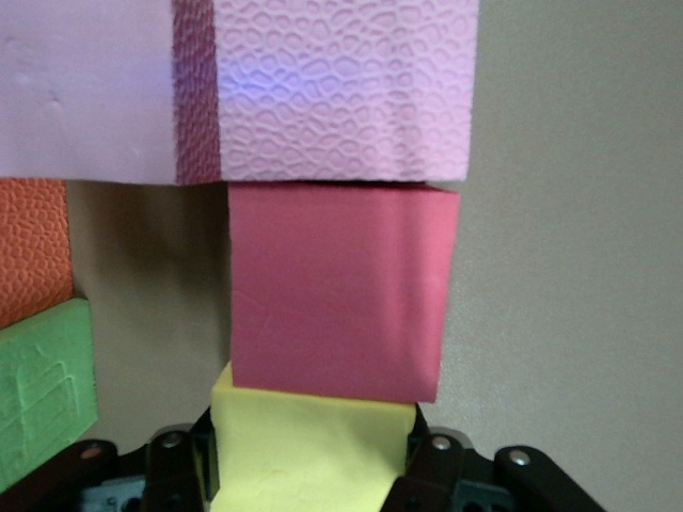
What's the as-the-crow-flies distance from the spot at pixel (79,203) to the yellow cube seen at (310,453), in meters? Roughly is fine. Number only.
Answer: 0.14
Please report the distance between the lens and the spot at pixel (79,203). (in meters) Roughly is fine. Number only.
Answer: 0.17
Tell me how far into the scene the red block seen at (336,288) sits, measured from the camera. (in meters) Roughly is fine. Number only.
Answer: 0.11
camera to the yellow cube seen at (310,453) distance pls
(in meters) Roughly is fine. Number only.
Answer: 0.12
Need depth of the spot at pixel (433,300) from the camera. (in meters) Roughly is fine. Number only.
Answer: 0.11
